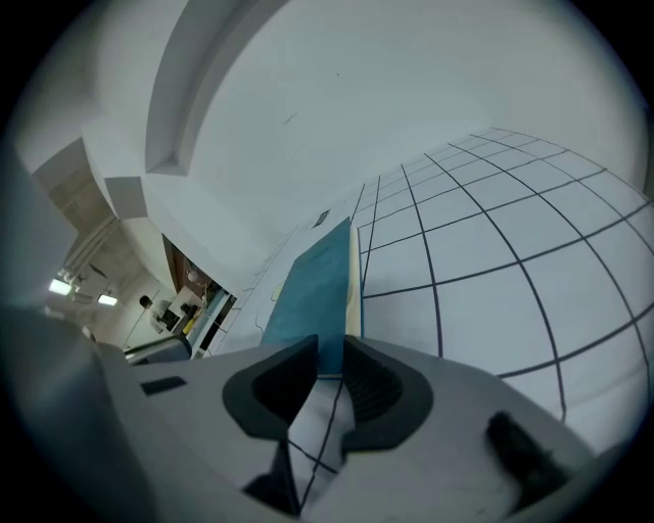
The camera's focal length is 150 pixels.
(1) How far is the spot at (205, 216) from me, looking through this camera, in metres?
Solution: 0.621 metres
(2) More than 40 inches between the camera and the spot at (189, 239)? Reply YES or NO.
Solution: NO
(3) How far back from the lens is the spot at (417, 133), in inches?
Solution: 11.1 inches
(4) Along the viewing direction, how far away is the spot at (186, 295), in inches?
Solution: 51.1 inches
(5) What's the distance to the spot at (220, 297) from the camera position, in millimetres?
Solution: 981 millimetres
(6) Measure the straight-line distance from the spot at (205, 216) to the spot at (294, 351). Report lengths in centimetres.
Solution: 83.2 centimetres
